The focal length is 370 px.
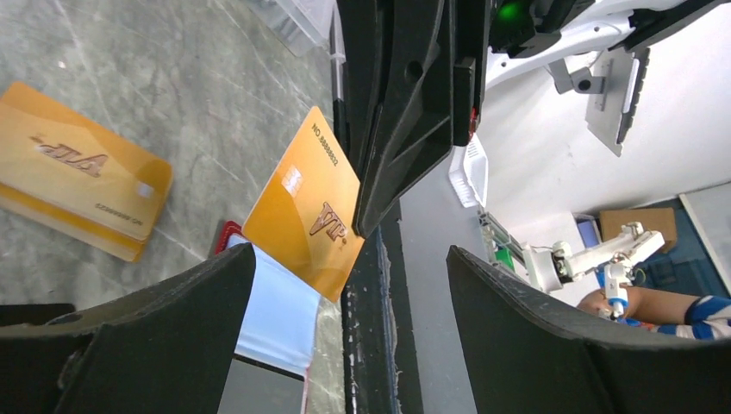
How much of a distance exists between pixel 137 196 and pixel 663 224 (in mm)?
2606

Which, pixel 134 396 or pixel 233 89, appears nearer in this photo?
pixel 134 396

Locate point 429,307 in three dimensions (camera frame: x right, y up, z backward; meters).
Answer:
(0.087, -0.131, -0.498)

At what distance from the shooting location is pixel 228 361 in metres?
0.123

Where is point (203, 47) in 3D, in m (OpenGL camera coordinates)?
(-0.137, 0.138, -0.316)

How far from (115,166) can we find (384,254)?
0.967 feet

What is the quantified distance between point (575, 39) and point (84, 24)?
448 mm

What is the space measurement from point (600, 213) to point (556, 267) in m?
1.555

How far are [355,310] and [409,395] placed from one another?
0.113 metres

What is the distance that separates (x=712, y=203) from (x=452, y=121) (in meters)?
2.703

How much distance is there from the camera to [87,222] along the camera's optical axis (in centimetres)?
19.4

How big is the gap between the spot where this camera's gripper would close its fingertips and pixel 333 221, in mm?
20

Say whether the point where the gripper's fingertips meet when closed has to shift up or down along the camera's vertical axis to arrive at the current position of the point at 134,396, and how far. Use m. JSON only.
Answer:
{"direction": "down", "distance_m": 0.019}

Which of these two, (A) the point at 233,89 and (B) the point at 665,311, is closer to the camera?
(A) the point at 233,89

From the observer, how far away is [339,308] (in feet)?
1.144

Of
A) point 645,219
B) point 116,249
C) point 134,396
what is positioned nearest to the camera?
point 134,396

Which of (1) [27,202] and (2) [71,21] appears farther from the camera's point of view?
(2) [71,21]

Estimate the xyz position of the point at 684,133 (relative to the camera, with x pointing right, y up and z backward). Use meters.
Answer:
(1.324, 0.315, -1.525)

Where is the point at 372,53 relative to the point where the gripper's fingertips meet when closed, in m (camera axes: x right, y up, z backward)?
(0.010, 0.089, -0.022)

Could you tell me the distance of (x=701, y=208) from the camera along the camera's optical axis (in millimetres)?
2116

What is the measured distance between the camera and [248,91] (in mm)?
346

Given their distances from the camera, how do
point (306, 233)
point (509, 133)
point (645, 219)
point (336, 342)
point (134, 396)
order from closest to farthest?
1. point (134, 396)
2. point (306, 233)
3. point (336, 342)
4. point (509, 133)
5. point (645, 219)

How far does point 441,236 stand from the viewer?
628 millimetres

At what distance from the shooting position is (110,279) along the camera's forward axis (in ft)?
0.656

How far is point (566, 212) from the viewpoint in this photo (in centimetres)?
224.0

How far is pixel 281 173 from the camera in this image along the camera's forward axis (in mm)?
126

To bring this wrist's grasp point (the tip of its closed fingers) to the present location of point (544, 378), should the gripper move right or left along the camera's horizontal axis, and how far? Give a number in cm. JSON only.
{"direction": "right", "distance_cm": 3.9}
